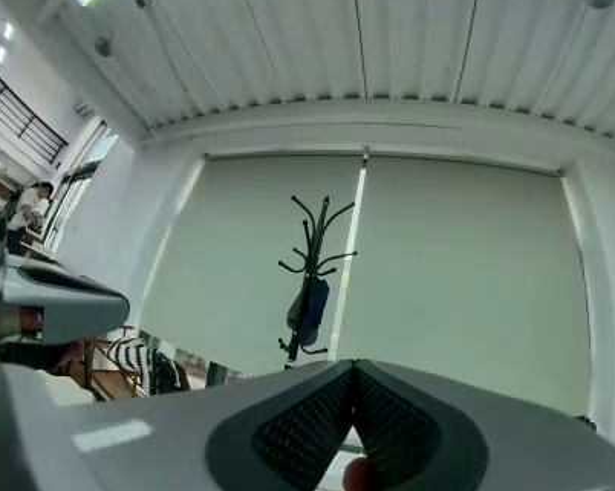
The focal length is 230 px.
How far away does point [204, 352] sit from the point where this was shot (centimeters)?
154.4
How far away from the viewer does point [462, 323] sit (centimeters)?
108.6
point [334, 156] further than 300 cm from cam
no
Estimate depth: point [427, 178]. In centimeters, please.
152.0
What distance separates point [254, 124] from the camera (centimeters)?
201.0
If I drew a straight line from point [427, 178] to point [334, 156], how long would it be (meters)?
0.789
